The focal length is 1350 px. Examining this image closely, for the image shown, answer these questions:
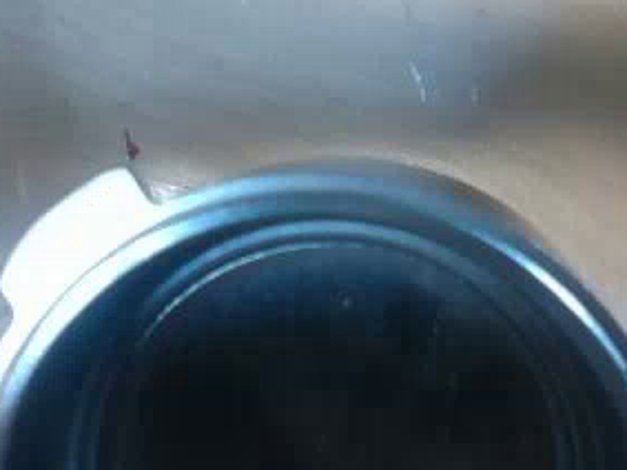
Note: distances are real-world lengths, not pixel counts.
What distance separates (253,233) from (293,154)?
0.483ft

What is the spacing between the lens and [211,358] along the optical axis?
4.64 inches

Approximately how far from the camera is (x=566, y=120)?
9.40 inches

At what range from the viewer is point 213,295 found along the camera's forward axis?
0.384 feet

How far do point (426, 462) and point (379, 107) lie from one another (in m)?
0.14

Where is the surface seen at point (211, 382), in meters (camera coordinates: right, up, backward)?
(-0.009, -0.013, -0.118)

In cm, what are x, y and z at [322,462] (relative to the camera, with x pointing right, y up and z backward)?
(0.1, -2.0, -11.8)

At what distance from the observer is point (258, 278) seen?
0.382 ft

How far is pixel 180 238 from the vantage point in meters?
0.10

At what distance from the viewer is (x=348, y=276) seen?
0.12m

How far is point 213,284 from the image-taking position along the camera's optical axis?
0.383ft

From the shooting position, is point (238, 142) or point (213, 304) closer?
point (213, 304)

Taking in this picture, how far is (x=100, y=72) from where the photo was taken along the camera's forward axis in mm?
267

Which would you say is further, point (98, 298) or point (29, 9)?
point (29, 9)

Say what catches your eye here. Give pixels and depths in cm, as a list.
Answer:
- holder (251, 218): 10.5 cm

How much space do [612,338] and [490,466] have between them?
20mm

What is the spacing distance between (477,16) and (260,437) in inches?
5.45

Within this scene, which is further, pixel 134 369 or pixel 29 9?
pixel 29 9
